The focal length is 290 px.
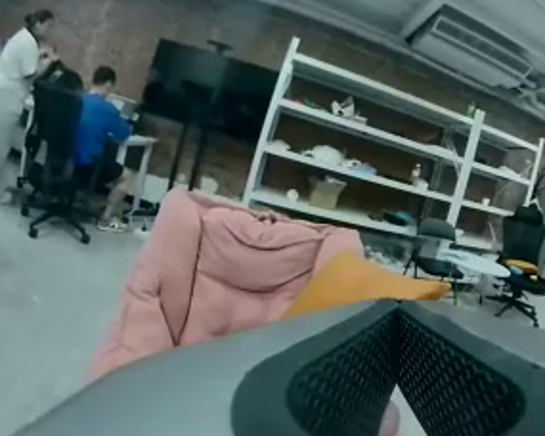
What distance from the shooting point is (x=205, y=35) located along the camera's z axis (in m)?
2.874

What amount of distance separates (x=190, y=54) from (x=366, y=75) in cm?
183.4

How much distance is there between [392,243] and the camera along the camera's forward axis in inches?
123.13

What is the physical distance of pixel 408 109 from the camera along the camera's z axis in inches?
107.27

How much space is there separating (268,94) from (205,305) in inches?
84.41

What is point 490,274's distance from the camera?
1.439 meters

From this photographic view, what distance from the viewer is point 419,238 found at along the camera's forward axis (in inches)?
106.24

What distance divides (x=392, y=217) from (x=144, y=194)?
2618mm

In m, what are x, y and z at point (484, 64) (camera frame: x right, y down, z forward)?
(2.132, -1.612, 2.150)

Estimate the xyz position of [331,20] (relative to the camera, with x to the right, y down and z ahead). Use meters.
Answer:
(0.490, -2.110, 2.627)

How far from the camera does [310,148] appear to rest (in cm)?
304.4

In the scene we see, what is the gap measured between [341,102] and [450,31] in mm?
1376

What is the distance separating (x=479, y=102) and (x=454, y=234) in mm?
1890

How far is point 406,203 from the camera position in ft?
10.140

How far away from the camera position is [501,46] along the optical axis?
1850 millimetres

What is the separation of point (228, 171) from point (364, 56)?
6.434 ft

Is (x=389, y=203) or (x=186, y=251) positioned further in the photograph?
(x=389, y=203)

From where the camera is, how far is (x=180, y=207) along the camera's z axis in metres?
0.915

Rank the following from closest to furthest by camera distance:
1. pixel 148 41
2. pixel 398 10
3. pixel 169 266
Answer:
pixel 169 266, pixel 398 10, pixel 148 41

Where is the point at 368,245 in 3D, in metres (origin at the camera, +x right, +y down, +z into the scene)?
(1.014, 0.329, 3.084)

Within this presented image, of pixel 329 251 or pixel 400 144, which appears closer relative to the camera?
pixel 329 251

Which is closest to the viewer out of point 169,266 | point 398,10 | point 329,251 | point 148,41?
point 169,266

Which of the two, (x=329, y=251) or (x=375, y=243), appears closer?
(x=329, y=251)
